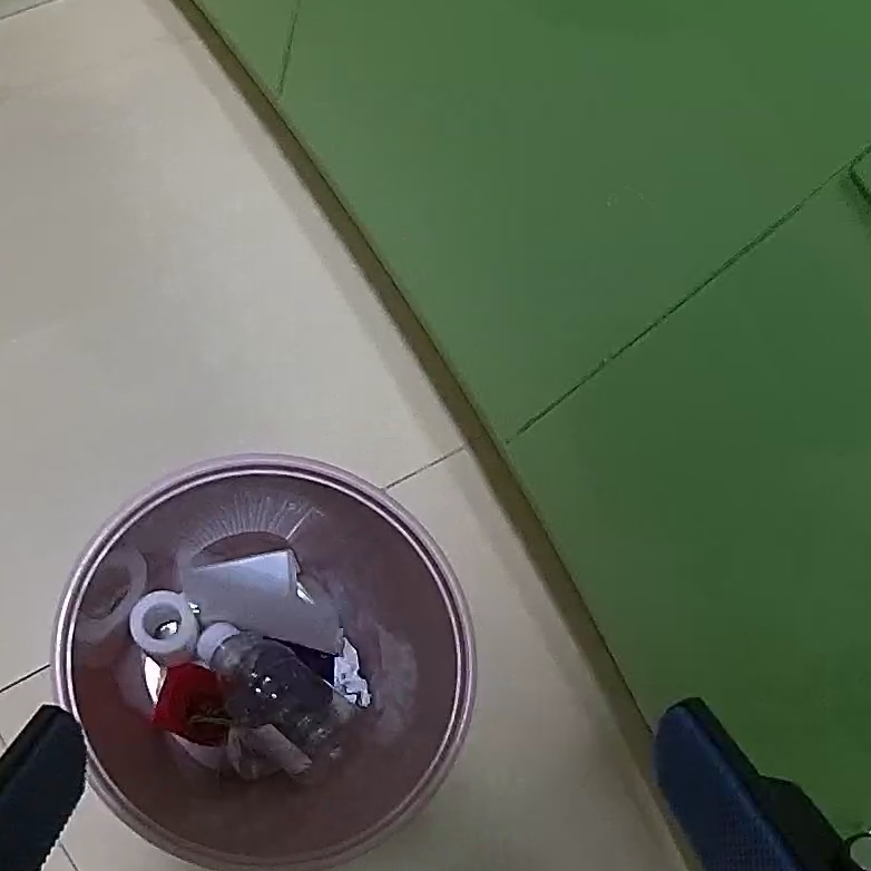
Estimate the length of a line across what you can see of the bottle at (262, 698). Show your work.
Real size ≈ 6.3 cm
Endpoints: (238, 725), (300, 659)
Size in pixels = sqrt((300 - 238)^2 + (725 - 659)^2) = 91 px
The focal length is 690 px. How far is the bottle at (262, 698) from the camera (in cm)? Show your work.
Depth = focal length * real size / size in pixels = 690 * 6.3 / 91 = 47.8 cm
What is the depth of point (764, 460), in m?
0.305
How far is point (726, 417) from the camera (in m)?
0.316
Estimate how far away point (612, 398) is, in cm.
39.2
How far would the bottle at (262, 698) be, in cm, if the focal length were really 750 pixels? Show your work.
Depth = focal length * real size / size in pixels = 750 * 6.3 / 91 = 51.9 cm
